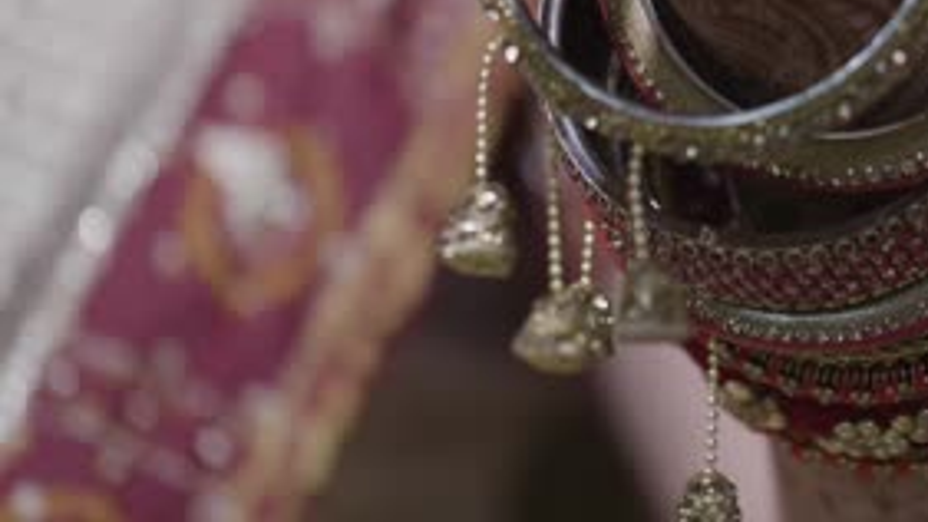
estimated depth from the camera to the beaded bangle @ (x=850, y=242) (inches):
16.1
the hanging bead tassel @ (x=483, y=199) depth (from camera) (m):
0.406
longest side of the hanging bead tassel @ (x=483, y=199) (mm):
30
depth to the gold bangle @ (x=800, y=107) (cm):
38.2
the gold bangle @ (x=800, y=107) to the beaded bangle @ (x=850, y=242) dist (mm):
32
